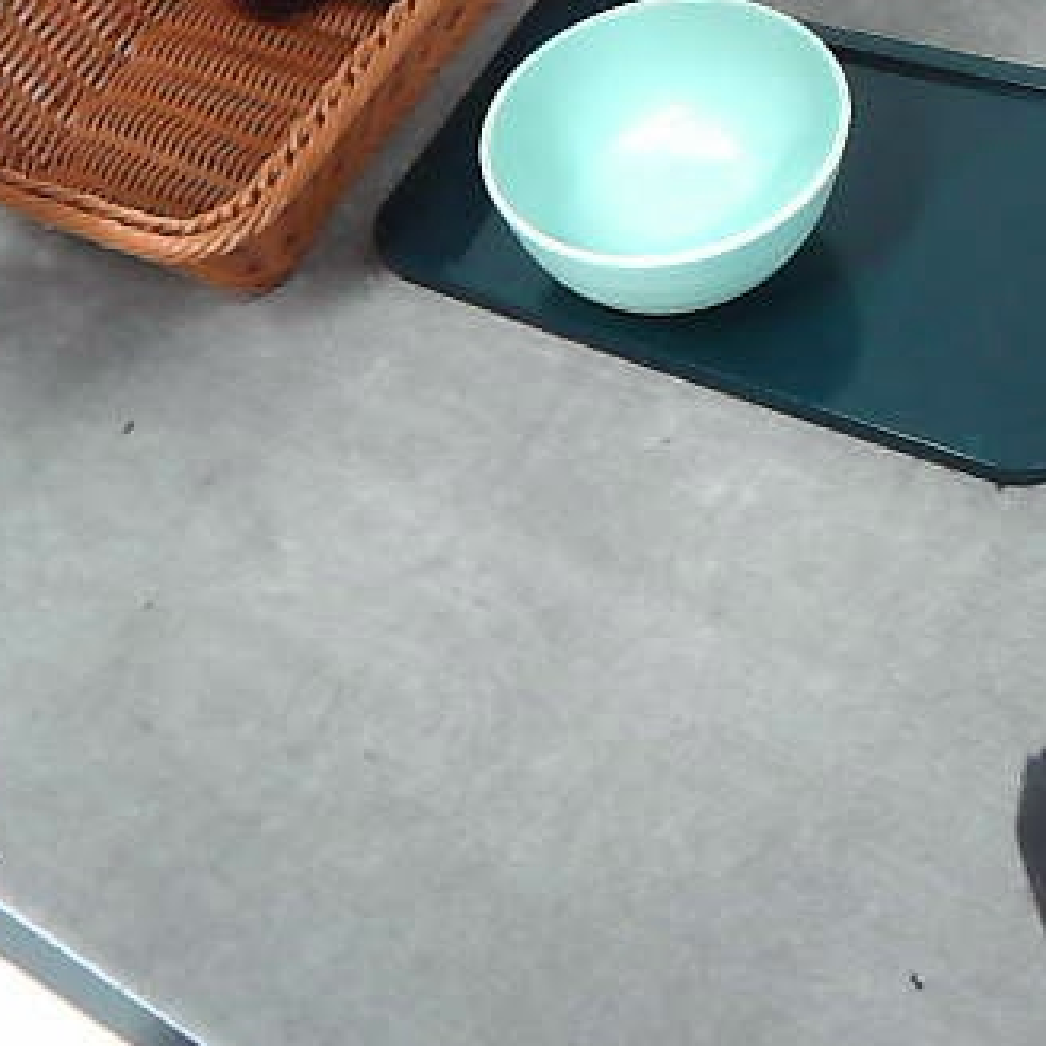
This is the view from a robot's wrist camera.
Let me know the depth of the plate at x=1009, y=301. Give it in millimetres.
464 mm or so.
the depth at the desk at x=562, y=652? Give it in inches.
17.1 in from the camera.
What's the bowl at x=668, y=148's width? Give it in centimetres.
About 11.8 cm, judging by the image.
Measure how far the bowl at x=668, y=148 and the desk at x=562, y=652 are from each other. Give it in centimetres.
They're about 19.1 cm apart.
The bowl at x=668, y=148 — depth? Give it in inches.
The bowl at x=668, y=148 sits about 20.2 in away.
